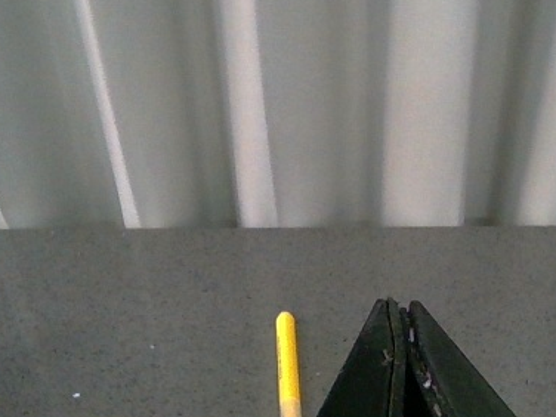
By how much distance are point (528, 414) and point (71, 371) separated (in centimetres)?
35.8

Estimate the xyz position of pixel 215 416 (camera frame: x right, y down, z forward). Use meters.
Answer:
(-0.045, 0.152, 0.444)

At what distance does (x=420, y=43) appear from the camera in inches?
21.47

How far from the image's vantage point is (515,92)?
0.59 meters

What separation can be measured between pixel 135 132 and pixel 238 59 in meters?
0.14

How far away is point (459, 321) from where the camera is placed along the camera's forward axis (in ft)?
1.67

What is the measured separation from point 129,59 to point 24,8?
0.379 feet

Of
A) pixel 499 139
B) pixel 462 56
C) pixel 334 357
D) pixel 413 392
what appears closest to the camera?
pixel 413 392

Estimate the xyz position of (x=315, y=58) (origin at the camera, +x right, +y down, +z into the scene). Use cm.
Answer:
(3.8, -14.8, 57.4)

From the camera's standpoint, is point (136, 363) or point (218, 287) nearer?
point (136, 363)

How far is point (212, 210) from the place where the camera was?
70.3 cm

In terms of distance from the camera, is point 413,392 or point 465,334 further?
point 465,334

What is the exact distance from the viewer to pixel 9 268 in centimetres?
62.3

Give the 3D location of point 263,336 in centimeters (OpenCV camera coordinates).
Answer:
(-1.1, 10.9, 51.2)

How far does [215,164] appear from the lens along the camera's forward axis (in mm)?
669

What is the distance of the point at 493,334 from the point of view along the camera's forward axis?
0.49 metres

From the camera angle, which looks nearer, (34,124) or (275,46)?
(275,46)

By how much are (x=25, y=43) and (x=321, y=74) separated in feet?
0.97

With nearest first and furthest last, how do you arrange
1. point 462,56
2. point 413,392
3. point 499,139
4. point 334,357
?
1. point 413,392
2. point 334,357
3. point 462,56
4. point 499,139

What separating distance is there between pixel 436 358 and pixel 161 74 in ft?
1.84

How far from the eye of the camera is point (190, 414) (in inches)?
17.63

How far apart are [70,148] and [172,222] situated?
13.9 cm

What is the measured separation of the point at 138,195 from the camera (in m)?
0.65
